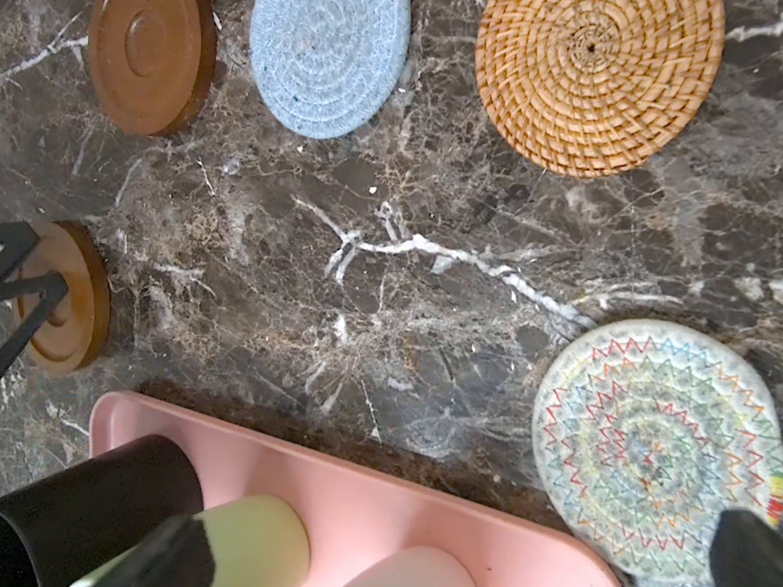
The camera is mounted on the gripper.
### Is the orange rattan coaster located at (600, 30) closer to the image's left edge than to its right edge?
no

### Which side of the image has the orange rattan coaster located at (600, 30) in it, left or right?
right

